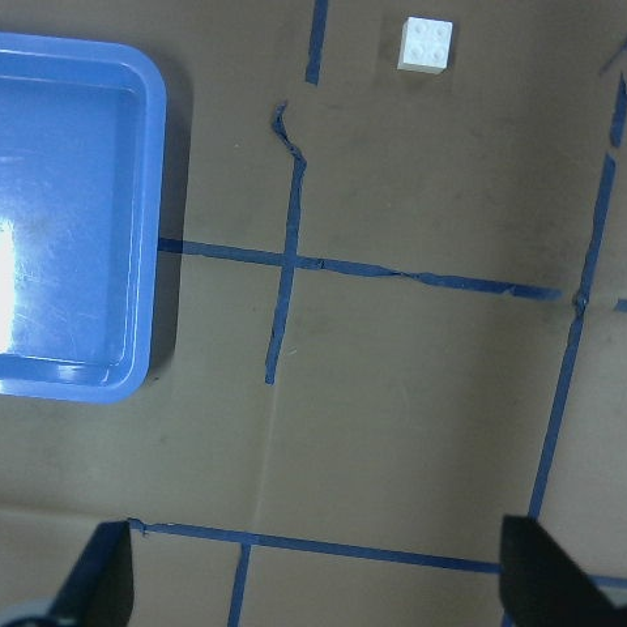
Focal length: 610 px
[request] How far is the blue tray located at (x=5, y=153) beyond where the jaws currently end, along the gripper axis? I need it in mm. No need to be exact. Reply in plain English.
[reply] Around 322 mm to go.
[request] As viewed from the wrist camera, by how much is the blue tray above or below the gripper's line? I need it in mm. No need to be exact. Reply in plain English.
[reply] Offset is 146 mm up.
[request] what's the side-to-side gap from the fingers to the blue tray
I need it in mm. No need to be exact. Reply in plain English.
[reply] Probably 214 mm to the left.
